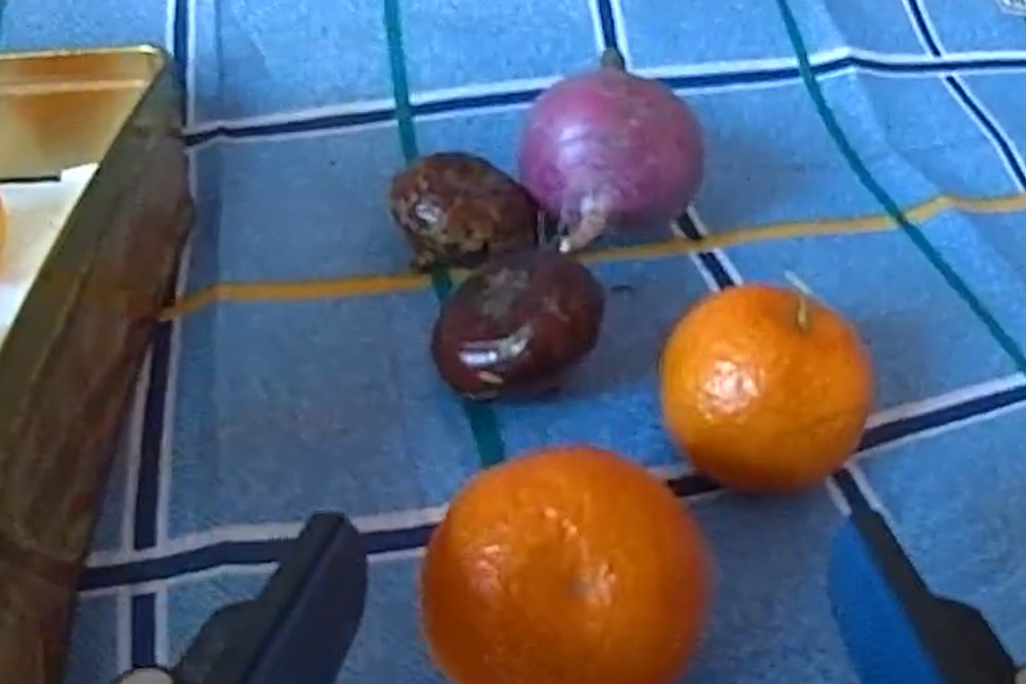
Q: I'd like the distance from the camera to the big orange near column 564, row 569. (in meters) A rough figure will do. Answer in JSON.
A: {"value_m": 0.11}
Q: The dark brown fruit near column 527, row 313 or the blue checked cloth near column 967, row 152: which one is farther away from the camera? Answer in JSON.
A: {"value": "blue checked cloth"}
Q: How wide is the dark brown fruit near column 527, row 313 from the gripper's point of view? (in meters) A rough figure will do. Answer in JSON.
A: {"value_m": 0.04}
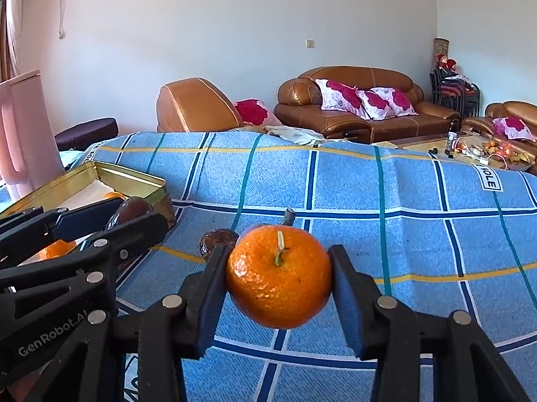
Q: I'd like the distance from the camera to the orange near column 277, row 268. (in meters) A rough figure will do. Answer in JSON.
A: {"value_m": 0.09}
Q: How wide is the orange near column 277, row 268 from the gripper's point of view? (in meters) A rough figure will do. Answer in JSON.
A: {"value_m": 0.04}
